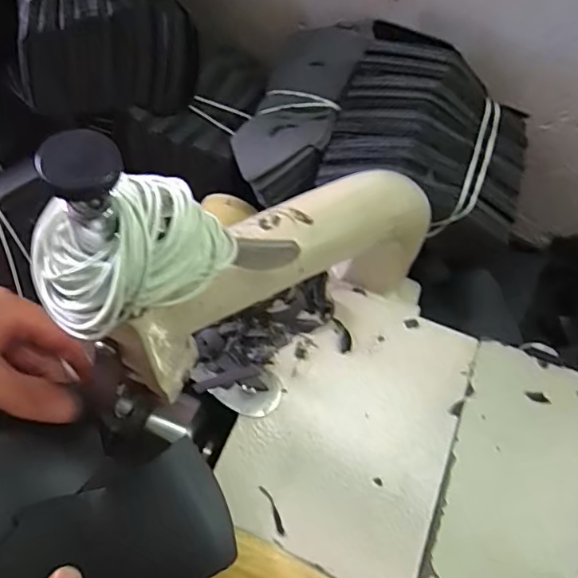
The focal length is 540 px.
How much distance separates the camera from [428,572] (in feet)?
1.02

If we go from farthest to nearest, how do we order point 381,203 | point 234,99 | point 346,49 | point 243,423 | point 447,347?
point 234,99 → point 346,49 → point 447,347 → point 243,423 → point 381,203

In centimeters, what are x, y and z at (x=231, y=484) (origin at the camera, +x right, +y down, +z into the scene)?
(-3.5, 11.8, 32.0)

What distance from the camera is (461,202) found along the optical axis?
39.0 cm

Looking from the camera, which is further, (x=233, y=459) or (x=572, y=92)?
(x=572, y=92)

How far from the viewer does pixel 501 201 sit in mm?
404

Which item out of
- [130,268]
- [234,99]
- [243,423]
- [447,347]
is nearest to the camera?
[130,268]

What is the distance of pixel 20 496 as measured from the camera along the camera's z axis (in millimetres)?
288

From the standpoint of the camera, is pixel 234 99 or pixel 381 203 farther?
pixel 234 99

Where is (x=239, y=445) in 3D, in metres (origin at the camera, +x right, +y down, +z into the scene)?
(-0.031, 0.098, 0.333)

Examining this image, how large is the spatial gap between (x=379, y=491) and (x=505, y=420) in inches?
3.93

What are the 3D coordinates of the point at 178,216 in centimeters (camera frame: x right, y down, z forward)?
(-3.9, -2.5, 18.9)

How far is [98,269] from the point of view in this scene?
179 mm

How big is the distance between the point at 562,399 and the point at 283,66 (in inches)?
12.84

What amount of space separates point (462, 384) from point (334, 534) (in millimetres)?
133

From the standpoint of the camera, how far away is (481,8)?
1.327ft

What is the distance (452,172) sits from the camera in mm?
388

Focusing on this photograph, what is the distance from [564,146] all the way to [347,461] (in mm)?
325

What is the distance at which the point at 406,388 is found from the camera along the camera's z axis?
0.36m

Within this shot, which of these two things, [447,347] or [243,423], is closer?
[243,423]

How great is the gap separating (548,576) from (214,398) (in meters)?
0.22

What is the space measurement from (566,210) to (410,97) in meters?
0.23

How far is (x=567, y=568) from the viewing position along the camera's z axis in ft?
1.05
